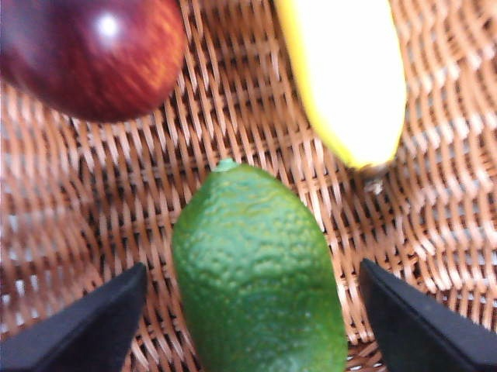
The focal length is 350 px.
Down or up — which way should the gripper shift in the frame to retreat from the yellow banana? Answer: down
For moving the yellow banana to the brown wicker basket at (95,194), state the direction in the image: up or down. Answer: down
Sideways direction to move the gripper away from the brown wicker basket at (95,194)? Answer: right
